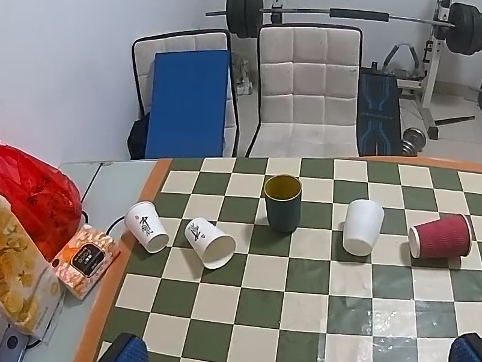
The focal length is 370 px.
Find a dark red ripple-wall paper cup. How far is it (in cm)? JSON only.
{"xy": [442, 239], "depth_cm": 66.2}
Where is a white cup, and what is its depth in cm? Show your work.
Position in the image: (365, 217)
Endpoints: (355, 255), (368, 199)
Span in pixels = sqrt((368 - 355)^2 + (255 - 199)^2) = 57 px
True span ≈ 11.0 cm
Depth = focal length * true span / span in pixels = 370 * 11.0 / 57 = 71.4 cm
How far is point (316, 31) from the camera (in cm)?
125.2
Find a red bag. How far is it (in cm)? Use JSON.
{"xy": [41, 195], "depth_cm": 64.9}
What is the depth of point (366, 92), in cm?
211.9
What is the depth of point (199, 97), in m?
1.276
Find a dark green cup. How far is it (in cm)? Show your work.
Position in the image: (282, 190)
Endpoints: (282, 175), (282, 232)
Span in pixels = 232 - 175 = 57 px
True span ≈ 11.3 cm
Depth = focal length * true span / span in pixels = 370 * 11.3 / 57 = 73.4 cm
